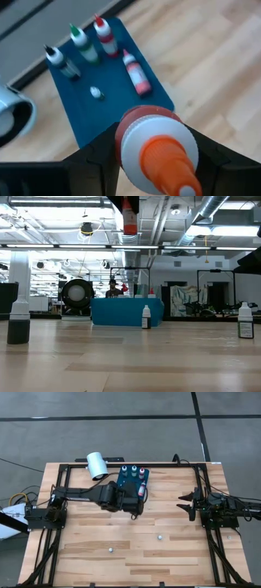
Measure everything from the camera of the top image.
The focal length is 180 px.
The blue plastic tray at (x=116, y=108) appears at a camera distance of 0.398 m.
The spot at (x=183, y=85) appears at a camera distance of 0.389 m.
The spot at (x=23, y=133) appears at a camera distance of 0.416 m.
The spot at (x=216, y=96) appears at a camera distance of 0.370 m.
